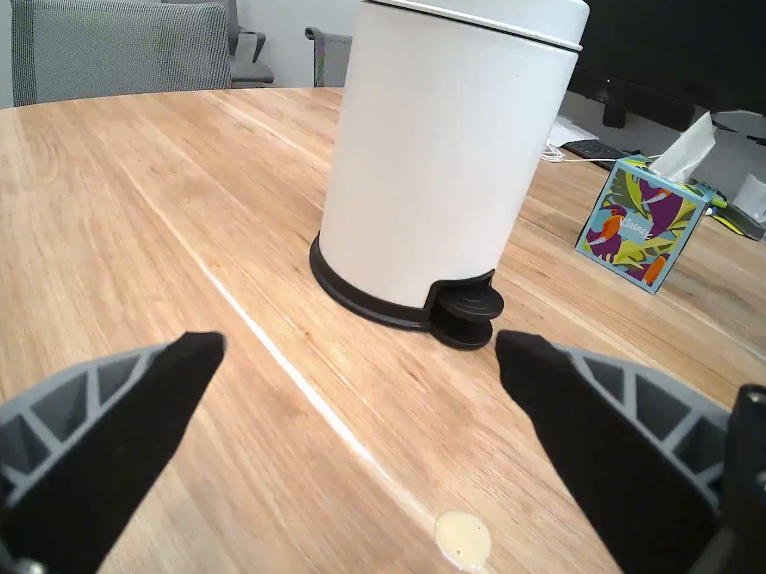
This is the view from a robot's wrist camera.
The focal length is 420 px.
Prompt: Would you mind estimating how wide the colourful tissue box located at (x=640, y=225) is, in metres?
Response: 0.112 metres

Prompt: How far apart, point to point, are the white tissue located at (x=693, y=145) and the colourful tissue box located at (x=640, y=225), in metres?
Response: 0.109 metres

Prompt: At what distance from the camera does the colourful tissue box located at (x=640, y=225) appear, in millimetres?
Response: 472 millimetres

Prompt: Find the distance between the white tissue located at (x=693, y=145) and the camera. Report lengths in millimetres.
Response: 424 millimetres

